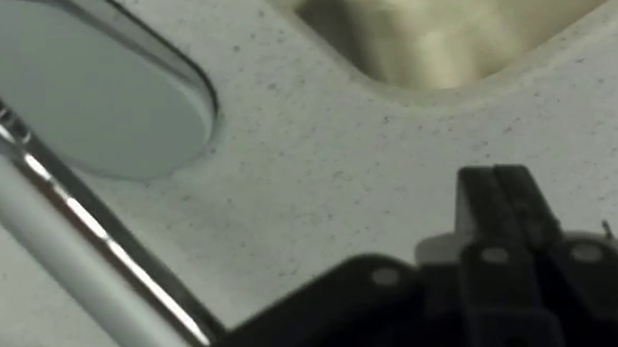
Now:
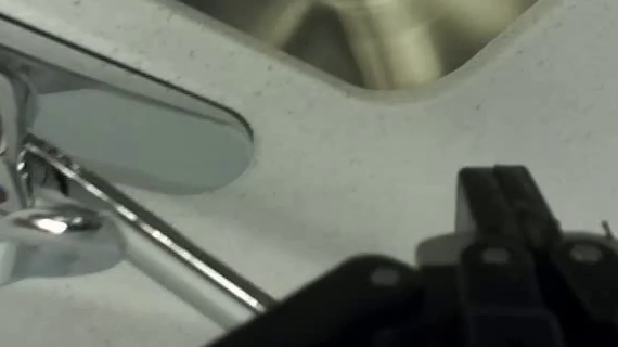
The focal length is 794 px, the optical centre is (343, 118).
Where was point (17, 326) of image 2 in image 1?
out of view
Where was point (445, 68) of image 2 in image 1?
[473, 75]
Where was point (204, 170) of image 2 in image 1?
[144, 146]
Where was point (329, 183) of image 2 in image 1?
[300, 201]
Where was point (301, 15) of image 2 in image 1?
out of view
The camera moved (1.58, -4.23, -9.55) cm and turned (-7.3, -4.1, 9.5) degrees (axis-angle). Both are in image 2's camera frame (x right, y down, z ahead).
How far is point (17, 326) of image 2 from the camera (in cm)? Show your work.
Match in image 1: out of view, so can't triangulate
Depth by eye ≈ 42.1 cm
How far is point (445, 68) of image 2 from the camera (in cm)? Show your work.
Match in image 1: (473, 75)
Lens distortion: small
Corrected for the turn = (473, 75) rotated by (7.3, 4.1, -9.5) degrees = (517, -55)
Parallax in y = -55 − 68 = -123 px
Pixels from centre = -55 − 118 = -173 px
Depth = (focal length × move down − pixels from centre × move ahead) ÷ parallax = (794 × (-4.23) − (-173) × (-9.55)) ÷ (-123) = (-3358.62 − 1652.15) ÷ (-123) = -5010.77 ÷ (-123) = 40.7 cm
